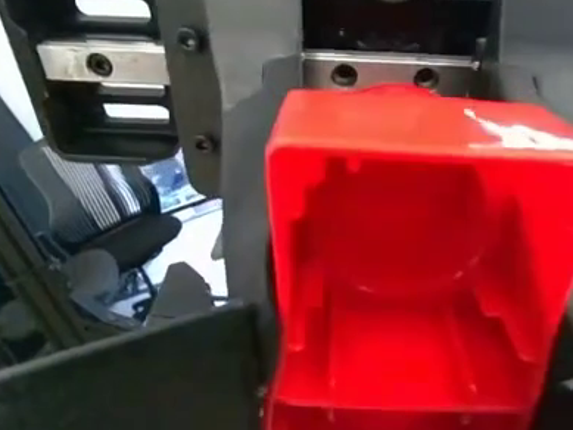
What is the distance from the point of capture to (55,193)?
2347 millimetres

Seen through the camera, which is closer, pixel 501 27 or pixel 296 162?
pixel 296 162

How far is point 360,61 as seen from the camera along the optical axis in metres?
0.110

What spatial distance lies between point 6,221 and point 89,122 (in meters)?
0.394

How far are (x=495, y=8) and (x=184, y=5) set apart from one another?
6.9cm

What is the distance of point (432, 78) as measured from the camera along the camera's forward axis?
0.111m

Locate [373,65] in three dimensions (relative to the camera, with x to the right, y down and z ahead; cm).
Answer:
(2.1, -3.6, 11.1)

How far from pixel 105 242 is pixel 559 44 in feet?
7.818

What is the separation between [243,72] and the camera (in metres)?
0.102

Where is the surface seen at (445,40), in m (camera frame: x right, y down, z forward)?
(0.039, -0.043, 0.112)

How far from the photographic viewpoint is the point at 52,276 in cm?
49.9

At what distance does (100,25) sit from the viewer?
0.401ft

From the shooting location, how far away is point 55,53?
0.384 ft

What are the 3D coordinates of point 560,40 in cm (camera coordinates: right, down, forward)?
(6.0, -3.8, 9.7)

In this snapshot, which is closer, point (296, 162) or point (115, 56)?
point (296, 162)

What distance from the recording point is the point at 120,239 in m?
2.343

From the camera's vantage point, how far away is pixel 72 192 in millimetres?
2407

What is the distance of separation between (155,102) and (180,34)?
1.19 inches

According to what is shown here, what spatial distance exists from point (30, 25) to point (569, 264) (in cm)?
12.1

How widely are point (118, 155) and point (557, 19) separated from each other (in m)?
0.113
